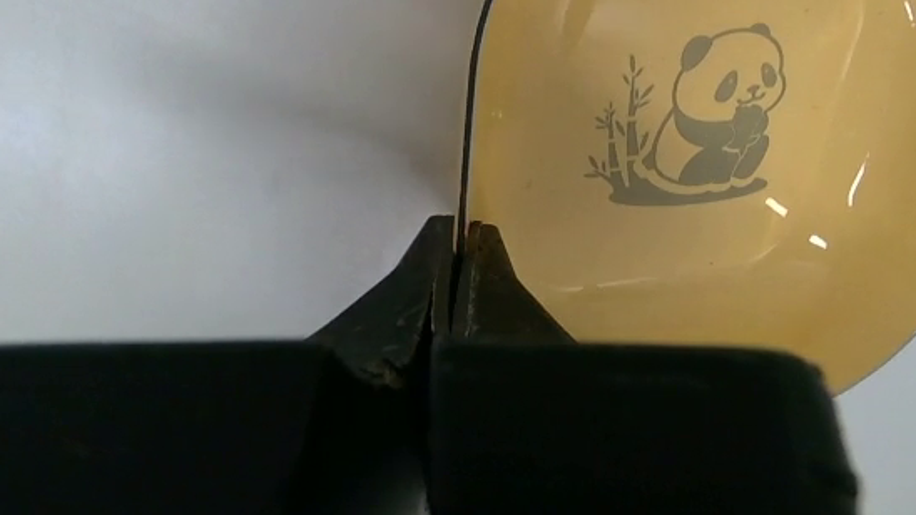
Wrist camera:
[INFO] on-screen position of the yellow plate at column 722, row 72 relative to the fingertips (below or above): above
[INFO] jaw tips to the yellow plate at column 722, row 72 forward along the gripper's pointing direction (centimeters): 4.4
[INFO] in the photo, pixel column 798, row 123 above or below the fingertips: above
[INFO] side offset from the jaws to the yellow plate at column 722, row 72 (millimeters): right by 66
